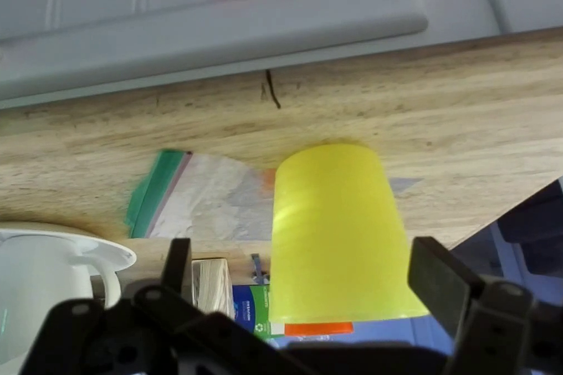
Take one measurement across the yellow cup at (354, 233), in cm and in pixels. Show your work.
Actual size ≈ 6.8 cm
Edge pixels: (271, 253), (403, 223)
Size in pixels = √((403 - 271)² + (253 - 223)²) = 135 px
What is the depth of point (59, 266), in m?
0.316
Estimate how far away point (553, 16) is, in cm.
17.4
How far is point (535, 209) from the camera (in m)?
2.286
